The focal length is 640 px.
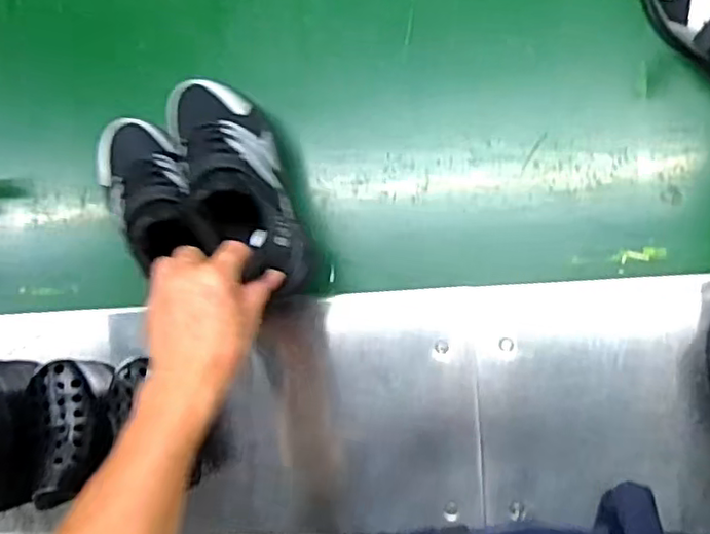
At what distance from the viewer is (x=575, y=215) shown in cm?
62.2

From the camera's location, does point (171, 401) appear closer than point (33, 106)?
Yes

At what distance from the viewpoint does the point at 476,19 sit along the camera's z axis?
2.122 ft

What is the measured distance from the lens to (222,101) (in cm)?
60.1

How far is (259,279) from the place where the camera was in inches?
21.24

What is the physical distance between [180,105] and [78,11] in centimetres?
22.9

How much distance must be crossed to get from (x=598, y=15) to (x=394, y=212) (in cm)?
27.6

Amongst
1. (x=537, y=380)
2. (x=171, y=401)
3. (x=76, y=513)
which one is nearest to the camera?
(x=76, y=513)

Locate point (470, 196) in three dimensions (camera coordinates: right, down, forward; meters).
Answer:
(0.116, -0.071, 0.642)

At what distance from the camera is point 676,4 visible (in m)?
0.580

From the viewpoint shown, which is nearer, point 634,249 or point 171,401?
point 171,401

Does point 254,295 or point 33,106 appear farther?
point 33,106

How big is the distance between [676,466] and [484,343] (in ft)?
0.677

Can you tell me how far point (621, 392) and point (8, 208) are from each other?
0.696m

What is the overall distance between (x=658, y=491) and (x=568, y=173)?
30.9cm

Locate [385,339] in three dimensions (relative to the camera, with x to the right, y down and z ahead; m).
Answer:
(0.031, 0.071, 0.633)

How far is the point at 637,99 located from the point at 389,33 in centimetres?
25.7

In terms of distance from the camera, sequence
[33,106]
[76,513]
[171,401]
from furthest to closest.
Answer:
1. [33,106]
2. [171,401]
3. [76,513]

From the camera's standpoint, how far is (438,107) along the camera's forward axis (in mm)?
658

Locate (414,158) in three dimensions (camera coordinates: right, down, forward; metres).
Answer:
(0.061, -0.111, 0.659)

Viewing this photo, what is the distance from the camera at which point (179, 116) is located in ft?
2.013

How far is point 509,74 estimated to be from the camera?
0.645m

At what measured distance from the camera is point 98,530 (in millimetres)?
392
